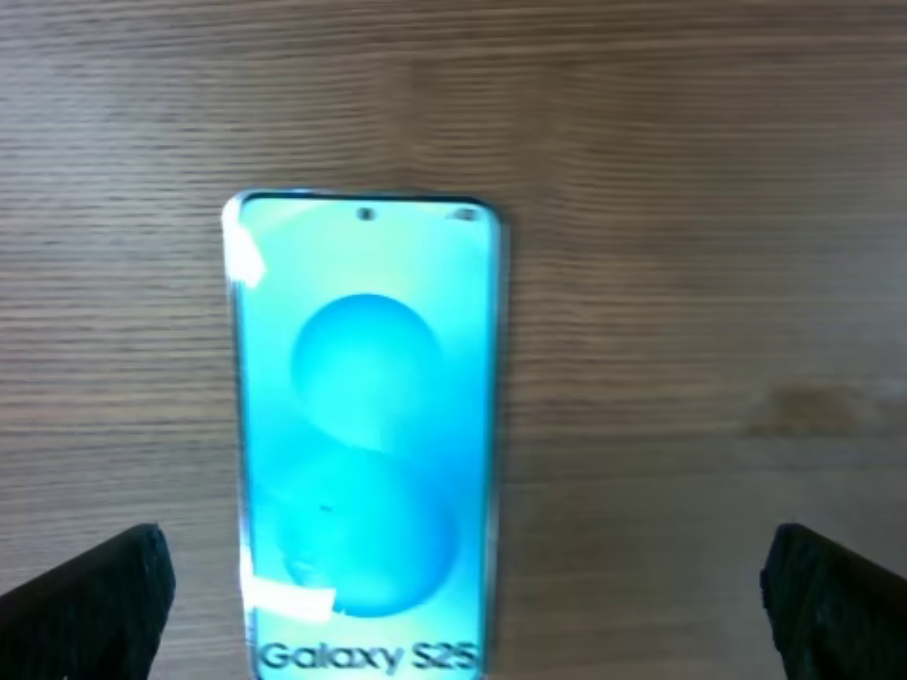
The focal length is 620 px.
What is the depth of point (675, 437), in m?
0.184
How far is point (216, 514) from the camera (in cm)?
17.9
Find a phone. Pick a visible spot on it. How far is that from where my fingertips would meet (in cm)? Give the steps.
Where the fingertips would meet: pixel (467, 558), depth ≈ 9.5 cm
Phone: pixel (365, 272), depth ≈ 16.1 cm
Forward = object depth - fingertip depth = 16.1 - 9.5 = 6.6 cm
Right of the fingertips ≈ -2.7 cm
Down from the fingertips ≈ -5.2 cm
Total distance = √(forward² + right² + down²) = √(6.6² + (-2.7)² + (-5.2)²) = 8.8 cm
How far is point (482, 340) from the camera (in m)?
0.167
